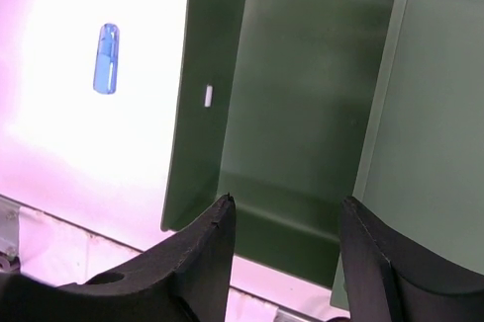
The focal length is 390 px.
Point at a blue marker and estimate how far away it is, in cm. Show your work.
Pixel: (105, 75)
Edge pixels: (103, 93), (110, 24)
Span in the image = sqrt((110 - 103)^2 + (93 - 24)^2) = 69 px
Real span: about 8.4 cm
Depth = focal length * real span / span in the image = 390 * 8.4 / 69 = 47.5 cm
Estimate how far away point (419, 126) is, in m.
0.19
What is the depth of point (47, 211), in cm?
56.4
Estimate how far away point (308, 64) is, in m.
0.27
